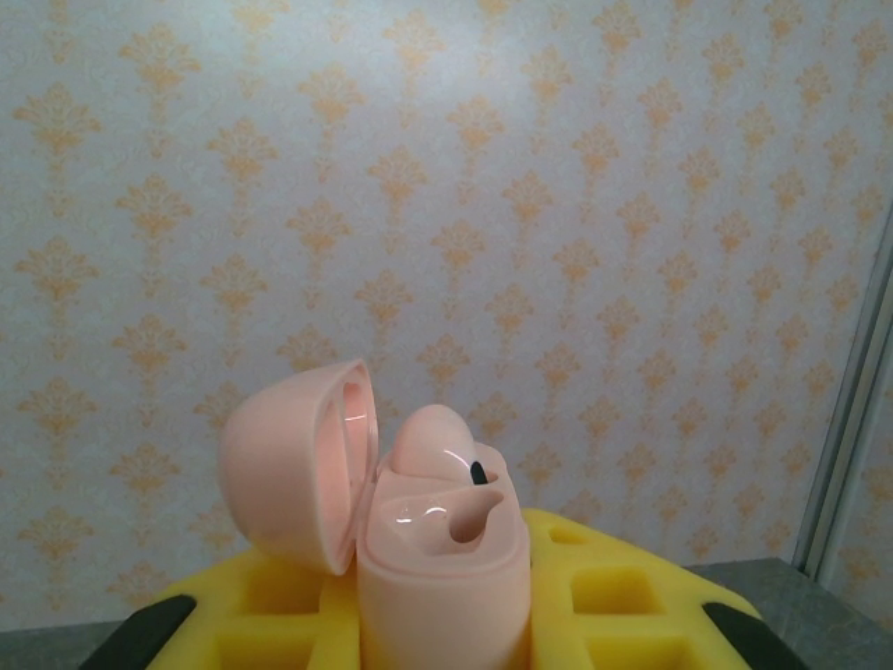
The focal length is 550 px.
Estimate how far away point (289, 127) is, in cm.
49.8
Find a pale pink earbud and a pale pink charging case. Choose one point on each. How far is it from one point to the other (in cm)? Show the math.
Pale pink earbud: at (436, 447), depth: about 8.0 cm
Pale pink charging case: at (441, 540), depth: about 6.8 cm
Difference across the image: about 0.9 cm
Depth difference = 8.0 - 6.8 = 1.2 cm
Straight-line distance = sqrt(difference across the image^2 + depth difference^2) = sqrt(0.9^2 + 1.2^2) = 1.5 cm
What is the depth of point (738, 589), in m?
0.736
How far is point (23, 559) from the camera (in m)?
0.507
